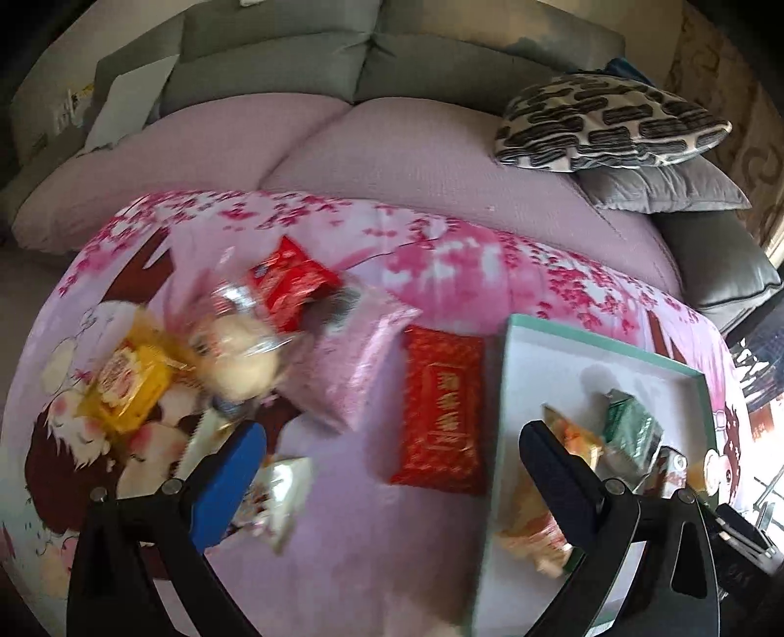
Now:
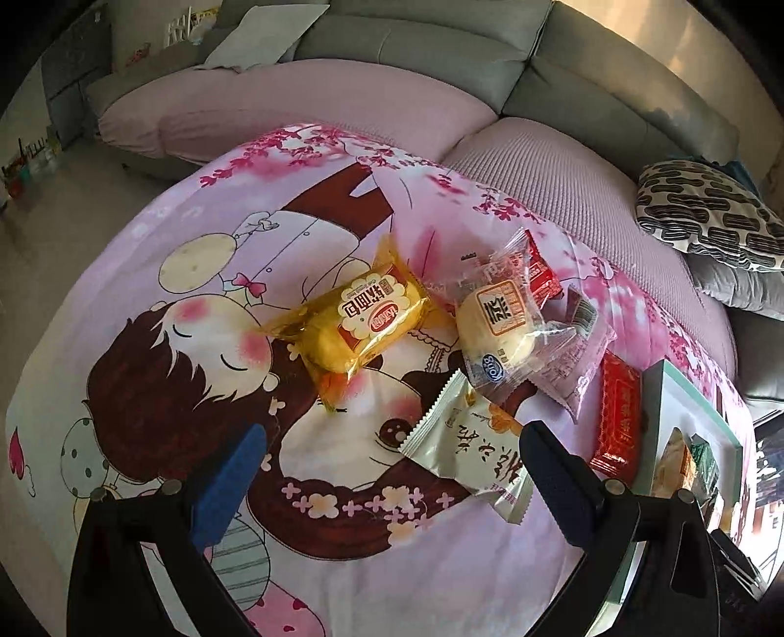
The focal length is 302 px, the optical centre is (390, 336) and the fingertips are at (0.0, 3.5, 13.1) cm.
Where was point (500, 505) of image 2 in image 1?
[261, 538]
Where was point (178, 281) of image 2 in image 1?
[50, 384]
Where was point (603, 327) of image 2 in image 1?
[370, 312]
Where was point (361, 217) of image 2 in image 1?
[148, 287]
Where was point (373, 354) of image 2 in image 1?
[140, 412]
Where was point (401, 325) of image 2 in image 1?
[144, 386]
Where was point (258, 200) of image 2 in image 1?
[88, 299]
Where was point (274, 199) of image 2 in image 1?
[97, 294]
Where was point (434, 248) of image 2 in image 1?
[204, 291]
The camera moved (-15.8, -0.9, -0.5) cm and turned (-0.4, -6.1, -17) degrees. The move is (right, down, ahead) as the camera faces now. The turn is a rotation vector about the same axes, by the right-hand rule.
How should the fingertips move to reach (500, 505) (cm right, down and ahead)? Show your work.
Match in image 1: (261, 538)
Lens distortion: too large to triangulate
Depth by eye ≈ 15.0 cm
Right of the camera ≈ 6.5 cm
Down from the camera ≈ 10.0 cm
Offset = (right, down, depth) − fingertips = (6.5, 10.0, 15.0) − (0.0, 3.5, 13.1) = (6.5, 6.5, 1.9) cm
Between the fingers? no
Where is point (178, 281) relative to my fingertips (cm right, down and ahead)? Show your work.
Match in image 1: (50, 384)
Lens distortion: too large to triangulate
Depth by eye ≈ 18.6 cm
Right of the camera ≈ -16.2 cm
Down from the camera ≈ -4.3 cm
Offset = (right, down, depth) − fingertips = (-16.2, -4.3, 18.6) − (0.0, 3.5, 13.1) = (-16.2, -7.8, 5.5) cm
Between the fingers? no
